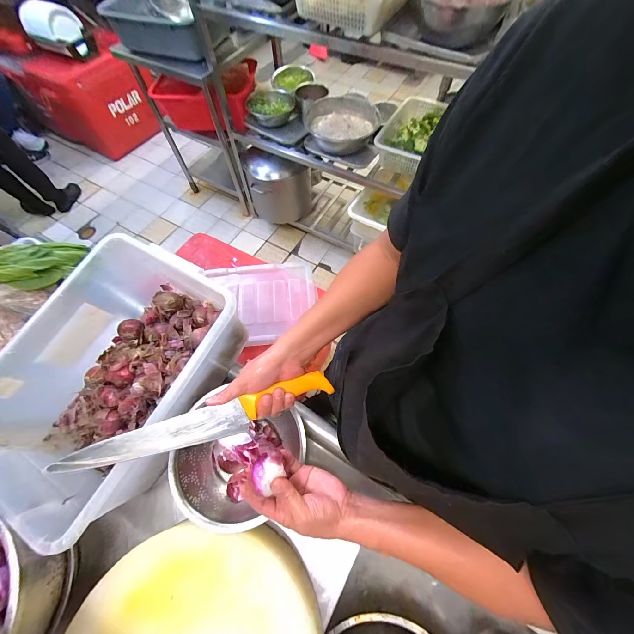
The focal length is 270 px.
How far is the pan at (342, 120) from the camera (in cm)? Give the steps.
Edges: (303, 121), (381, 121)
True size across the line of sight ≈ 36.4 cm
Size in the image = 381 − 303 = 78 px
Distance from the camera = focal length × true size ÷ size in the image = 270 × 36.4 ÷ 78 = 126.0 cm
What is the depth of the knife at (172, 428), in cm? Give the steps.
Edges: (51, 472), (330, 383)
True size across the line of sight ≈ 41.7 cm
Size in the image = √((330 − 51)² + (472 − 383)²) = 293 px
Distance from the camera = focal length × true size ÷ size in the image = 270 × 41.7 ÷ 293 = 38.4 cm
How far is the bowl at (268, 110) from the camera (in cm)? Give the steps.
Edges: (246, 106), (296, 106)
True size across the line of sight ≈ 24.6 cm
Size in the image = 296 − 246 = 50 px
Distance from the camera = focal length × true size ÷ size in the image = 270 × 24.6 ÷ 50 = 132.8 cm
